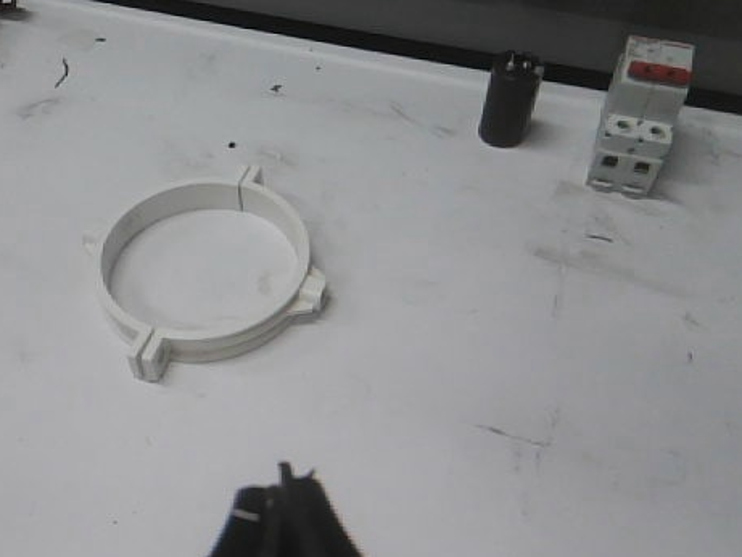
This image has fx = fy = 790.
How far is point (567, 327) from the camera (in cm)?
41.9
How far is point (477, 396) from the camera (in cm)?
39.7
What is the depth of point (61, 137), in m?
0.531
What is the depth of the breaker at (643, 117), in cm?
41.7
